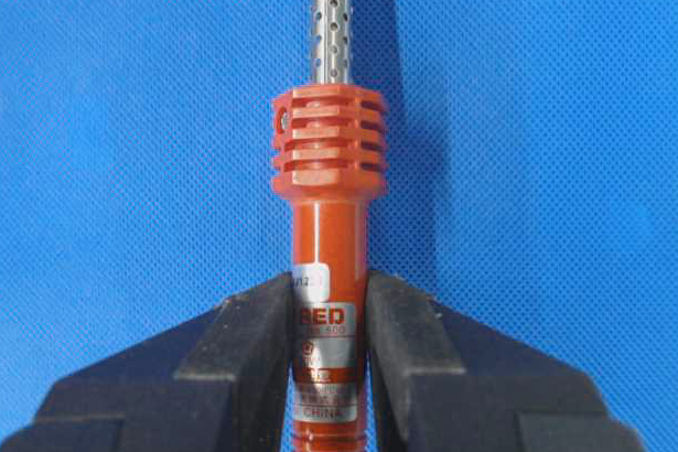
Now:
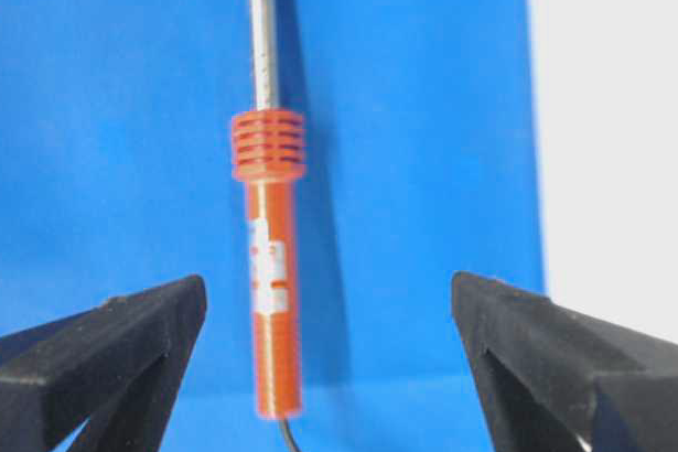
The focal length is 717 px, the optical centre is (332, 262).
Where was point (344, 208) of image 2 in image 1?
[443, 259]
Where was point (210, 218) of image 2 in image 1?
[228, 257]
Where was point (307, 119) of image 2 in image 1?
[395, 112]
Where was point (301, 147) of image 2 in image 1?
[385, 154]
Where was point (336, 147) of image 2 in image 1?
[439, 160]
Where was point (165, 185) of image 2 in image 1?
[164, 200]
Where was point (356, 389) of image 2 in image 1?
out of view
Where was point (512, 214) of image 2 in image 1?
out of view
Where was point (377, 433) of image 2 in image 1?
out of view
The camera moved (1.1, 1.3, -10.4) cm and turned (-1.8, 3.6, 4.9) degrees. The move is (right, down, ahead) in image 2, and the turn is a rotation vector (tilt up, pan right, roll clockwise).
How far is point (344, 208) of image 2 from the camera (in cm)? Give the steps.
In image 1: (443, 259)
Lens distortion: small
Corrected for the turn = (443, 259) rotated by (1.8, -3.6, -4.9) degrees = (396, 229)
Shift in x = 396 - 344 = 52 px
Pixels from centre = 396 - 332 = 64 px
Depth = (focal length * move right - pixels from centre * move ahead) / shift = (717 * 1.1 - 64 * (-10.4)) / 52 = (788.7 - (-665.6)) / 52 = 1454.3 / 52 = 28.0 cm
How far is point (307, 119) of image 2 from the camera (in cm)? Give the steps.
In image 1: (395, 112)
Lens distortion: small
Corrected for the turn = (395, 112) rotated by (1.8, -3.6, -4.9) degrees = (336, 86)
Shift in y = 86 - 119 = -33 px
Pixels from centre = 86 - 262 = -176 px
Depth = (focal length * move down - pixels from centre * move ahead) / shift = (717 * 1.3 - (-176) * (-10.4)) / (-33) = (932.1 - 1830.4) / (-33) = -898.3 / (-33) = 27.2 cm
